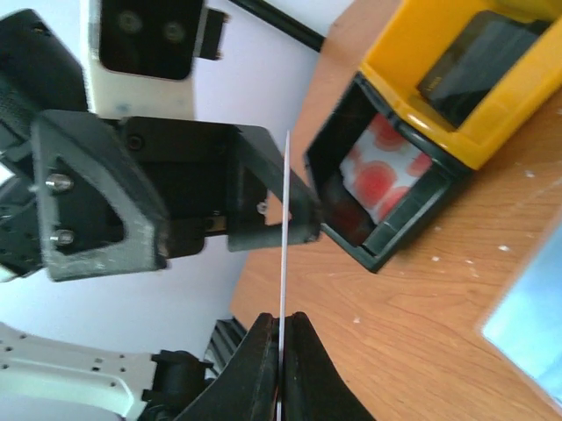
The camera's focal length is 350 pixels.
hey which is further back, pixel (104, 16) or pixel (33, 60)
pixel (33, 60)
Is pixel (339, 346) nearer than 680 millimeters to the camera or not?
yes
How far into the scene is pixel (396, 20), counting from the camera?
~337 millimeters
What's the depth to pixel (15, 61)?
~178 millimeters
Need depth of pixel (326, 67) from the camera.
~737 millimeters
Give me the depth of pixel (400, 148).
~349 millimeters
